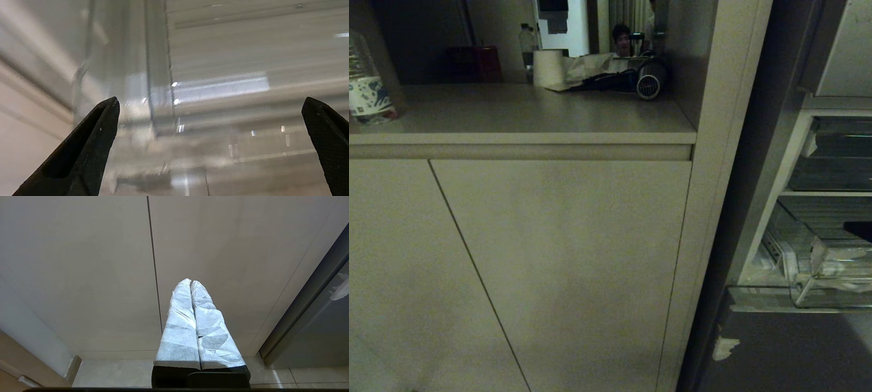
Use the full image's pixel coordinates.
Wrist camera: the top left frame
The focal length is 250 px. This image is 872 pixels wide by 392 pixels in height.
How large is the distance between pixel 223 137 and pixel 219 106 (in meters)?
0.04

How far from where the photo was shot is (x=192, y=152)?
317 mm

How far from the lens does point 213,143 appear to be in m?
0.32

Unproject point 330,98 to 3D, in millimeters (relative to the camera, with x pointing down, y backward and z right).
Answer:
(-1, -299, 197)

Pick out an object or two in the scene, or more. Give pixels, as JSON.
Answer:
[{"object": "ribbed floor", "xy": [271, 23]}]

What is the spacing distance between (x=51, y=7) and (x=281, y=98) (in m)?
0.26

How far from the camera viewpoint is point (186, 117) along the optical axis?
321mm

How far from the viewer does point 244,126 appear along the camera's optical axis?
319mm

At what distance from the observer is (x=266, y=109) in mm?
311

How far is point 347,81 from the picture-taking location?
286 millimetres

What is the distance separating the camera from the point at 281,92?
0.29m

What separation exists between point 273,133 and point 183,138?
0.12 meters

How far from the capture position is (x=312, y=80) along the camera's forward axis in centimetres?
28.7

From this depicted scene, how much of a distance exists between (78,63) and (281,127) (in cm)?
24.7

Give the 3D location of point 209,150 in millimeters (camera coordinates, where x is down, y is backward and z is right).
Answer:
(67, -314, 46)
